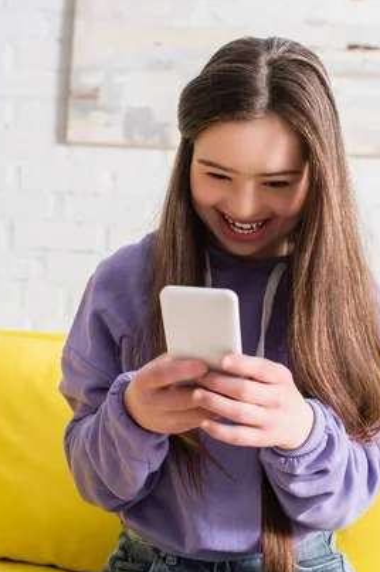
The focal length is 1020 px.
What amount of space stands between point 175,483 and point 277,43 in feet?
1.86

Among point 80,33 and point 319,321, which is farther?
point 80,33

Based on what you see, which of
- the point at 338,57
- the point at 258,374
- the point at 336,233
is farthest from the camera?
the point at 338,57

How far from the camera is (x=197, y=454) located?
1.27 m

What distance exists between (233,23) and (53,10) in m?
0.43

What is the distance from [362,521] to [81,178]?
1.18 meters

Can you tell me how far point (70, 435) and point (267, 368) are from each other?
0.37 m

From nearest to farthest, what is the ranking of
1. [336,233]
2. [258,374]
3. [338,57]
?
[258,374] → [336,233] → [338,57]

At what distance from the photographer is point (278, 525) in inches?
48.6

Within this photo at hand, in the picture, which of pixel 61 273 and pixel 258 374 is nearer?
pixel 258 374

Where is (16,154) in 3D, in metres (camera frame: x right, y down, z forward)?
(-0.41, -0.31, 2.44)

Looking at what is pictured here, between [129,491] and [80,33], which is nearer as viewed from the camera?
[129,491]

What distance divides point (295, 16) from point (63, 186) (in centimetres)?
67

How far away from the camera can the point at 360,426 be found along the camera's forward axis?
127 centimetres

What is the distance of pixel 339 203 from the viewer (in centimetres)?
125

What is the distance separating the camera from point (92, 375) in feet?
4.33

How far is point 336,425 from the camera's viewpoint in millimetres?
1198

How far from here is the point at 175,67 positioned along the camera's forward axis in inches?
94.2

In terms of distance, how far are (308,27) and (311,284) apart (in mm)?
1248

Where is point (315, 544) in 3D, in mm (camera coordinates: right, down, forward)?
(159, 327, 1298)

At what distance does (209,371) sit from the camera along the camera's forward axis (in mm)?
1053

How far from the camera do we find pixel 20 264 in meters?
2.44

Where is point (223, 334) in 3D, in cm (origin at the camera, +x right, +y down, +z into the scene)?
(3, 5, 100)
